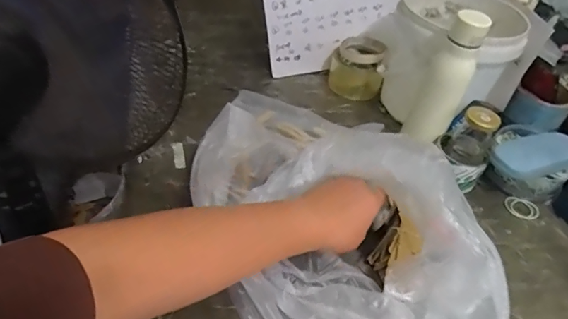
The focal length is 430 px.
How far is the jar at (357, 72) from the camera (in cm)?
84.7
